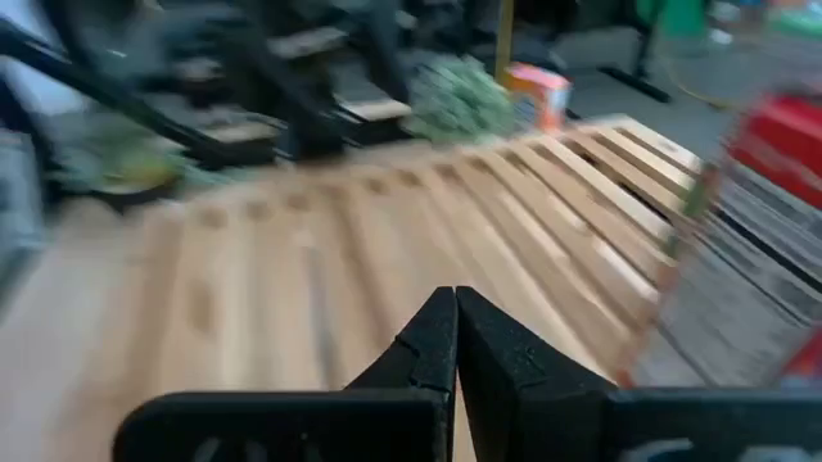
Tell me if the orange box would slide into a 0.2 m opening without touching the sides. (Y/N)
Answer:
Y
